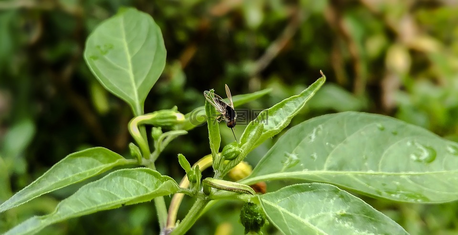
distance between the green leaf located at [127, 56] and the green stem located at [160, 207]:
1.4 inches
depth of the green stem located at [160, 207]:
3.4 inches
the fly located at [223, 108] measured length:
0.4 inches
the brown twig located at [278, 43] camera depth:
8.2 inches
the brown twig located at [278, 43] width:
0.2 inches
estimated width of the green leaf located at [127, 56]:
0.7 inches
